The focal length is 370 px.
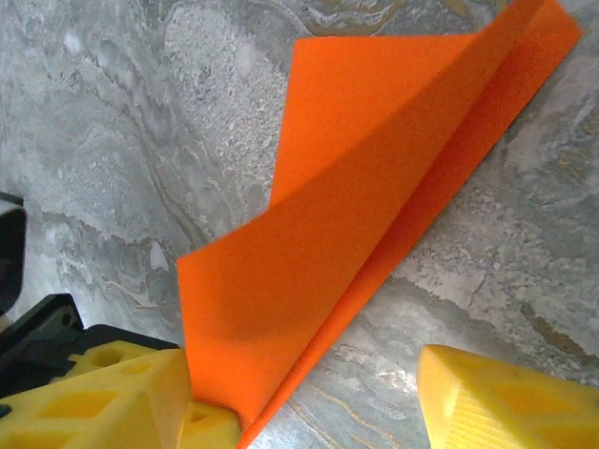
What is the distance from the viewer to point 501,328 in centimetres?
9.4

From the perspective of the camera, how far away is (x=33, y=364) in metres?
0.13

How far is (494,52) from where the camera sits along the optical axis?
80mm

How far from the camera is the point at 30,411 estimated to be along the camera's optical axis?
63mm

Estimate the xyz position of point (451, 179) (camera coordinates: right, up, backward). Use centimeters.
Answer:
(3.9, 1.2, -9.6)

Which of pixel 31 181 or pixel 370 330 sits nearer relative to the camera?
pixel 370 330

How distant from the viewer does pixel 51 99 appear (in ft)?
1.04

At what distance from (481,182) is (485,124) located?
1.4 cm

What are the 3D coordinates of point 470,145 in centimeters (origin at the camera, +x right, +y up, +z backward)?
(4.2, 2.0, -9.2)

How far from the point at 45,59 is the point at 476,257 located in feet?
1.22

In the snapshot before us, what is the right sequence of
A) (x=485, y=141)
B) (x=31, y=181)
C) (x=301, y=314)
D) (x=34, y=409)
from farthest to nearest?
1. (x=31, y=181)
2. (x=301, y=314)
3. (x=485, y=141)
4. (x=34, y=409)

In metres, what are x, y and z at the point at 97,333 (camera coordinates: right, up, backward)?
(-0.082, -0.044, -0.151)

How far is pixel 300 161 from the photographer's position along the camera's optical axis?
5.09 inches

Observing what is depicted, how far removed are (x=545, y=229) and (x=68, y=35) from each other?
1.067 ft

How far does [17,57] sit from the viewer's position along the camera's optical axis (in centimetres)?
37.2

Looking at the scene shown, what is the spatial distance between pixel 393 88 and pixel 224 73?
0.08m

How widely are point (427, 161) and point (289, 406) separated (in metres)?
0.12

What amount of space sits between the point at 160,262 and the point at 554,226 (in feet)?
0.64

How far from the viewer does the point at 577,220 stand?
0.264 ft

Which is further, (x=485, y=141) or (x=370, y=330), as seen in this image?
(x=370, y=330)

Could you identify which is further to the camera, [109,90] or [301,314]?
[109,90]

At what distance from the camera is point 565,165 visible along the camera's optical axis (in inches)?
3.18

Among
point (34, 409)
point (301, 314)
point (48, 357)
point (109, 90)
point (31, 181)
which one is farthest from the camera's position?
point (31, 181)
